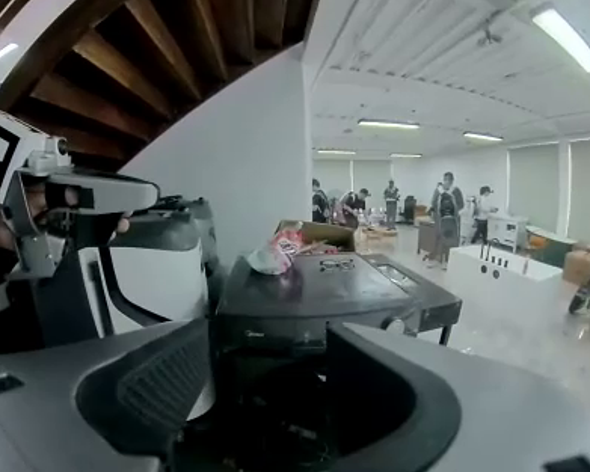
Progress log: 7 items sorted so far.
Q1. Any idea how far the spot seen at (323, 294) is from the point at (82, 282), in centimeters? Leave out the unit.
A1. 80.0

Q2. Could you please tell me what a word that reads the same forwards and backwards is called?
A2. It is called a palindrome.

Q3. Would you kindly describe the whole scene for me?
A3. This is a wide-angle view of a bright, white-walled room with ceiling lights and a shiny pale floor. A dark appliance with some items on top sits in front of the gripper, and a wooden staircase rises at the upper left. Several people are standing or working among tables and boxes in the background.

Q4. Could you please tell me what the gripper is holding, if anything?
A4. The gripper does not appear to be holding anything.

Q5. What depth would a depth sensor at the camera report for the spot seen at (323, 294), in centimeters? Leave out the unit.
A5. 73.4

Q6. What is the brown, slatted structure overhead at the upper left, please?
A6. It looks like the underside of a wooden staircase.

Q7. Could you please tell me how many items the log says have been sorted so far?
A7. The log says 7 items have been sorted so far.

Q8. How far is the point at (471, 220) from where the picture was taken, in centimeters? Leave out the unit.
A8. 469.7

Q9. What is the distance between the camera and the point at (314, 24), in centimeters? Leave out the unit.
A9. 127.4

